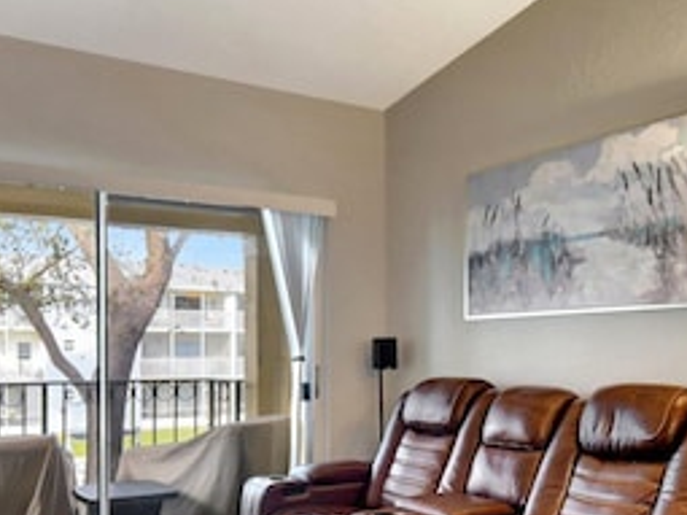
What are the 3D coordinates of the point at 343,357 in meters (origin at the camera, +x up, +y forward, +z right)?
(-0.58, 4.51, -0.01)

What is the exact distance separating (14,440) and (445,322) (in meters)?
2.24

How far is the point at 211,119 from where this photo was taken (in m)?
4.16

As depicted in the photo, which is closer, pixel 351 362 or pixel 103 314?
pixel 103 314

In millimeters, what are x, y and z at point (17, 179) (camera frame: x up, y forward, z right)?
(336, 3497, -1449)

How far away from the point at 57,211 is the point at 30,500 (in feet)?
4.37

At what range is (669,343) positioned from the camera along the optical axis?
3244 millimetres

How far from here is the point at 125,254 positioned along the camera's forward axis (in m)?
3.82

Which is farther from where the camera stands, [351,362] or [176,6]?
[351,362]

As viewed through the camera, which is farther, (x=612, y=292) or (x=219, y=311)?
(x=219, y=311)

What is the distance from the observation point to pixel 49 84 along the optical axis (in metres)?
3.67

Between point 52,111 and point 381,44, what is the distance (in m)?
1.62

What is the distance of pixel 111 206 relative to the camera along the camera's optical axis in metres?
3.79

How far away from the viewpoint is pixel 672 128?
3.26 m

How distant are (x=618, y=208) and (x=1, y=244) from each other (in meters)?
2.66

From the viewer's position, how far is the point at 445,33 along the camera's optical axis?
13.5 ft

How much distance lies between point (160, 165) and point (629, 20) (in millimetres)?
2190

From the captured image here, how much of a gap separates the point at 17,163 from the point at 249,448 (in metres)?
1.83

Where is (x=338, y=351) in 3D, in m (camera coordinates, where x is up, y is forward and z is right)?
(-0.55, 4.49, -0.04)

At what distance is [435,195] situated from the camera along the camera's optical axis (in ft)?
14.6

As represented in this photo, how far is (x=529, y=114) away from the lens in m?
3.94
